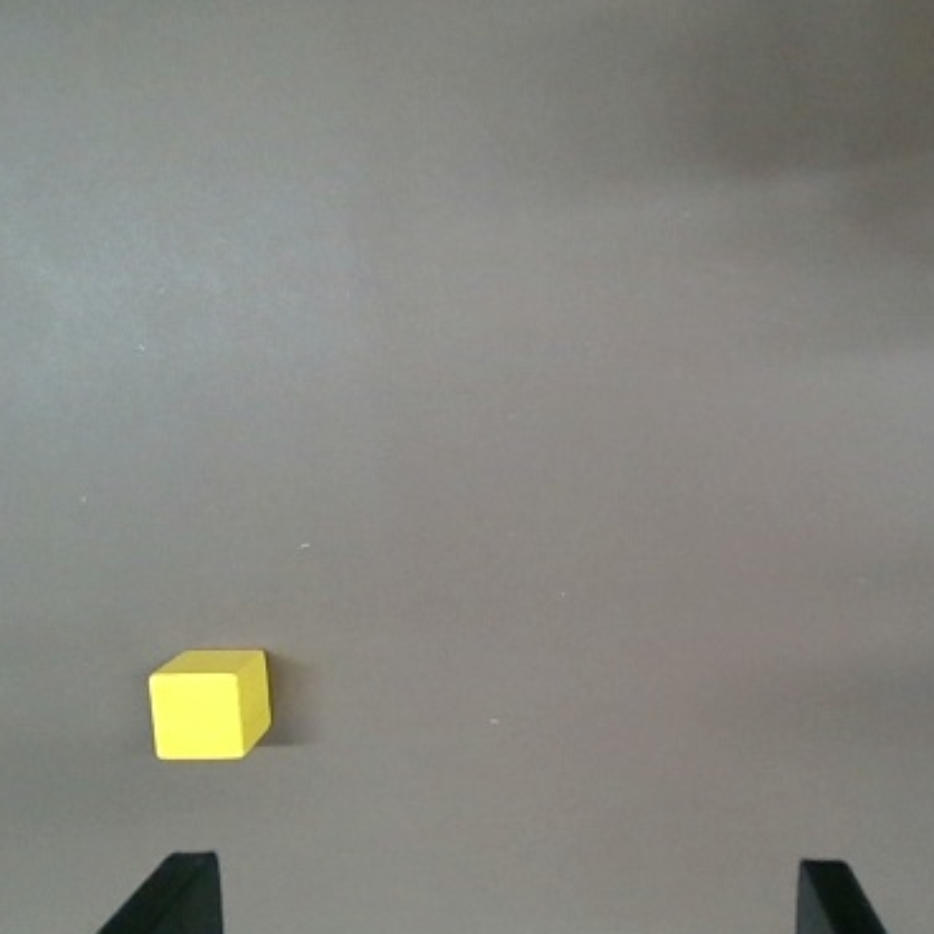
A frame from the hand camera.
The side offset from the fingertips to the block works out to 18.9 centimeters left.
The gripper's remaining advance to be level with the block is 36.1 centimeters.
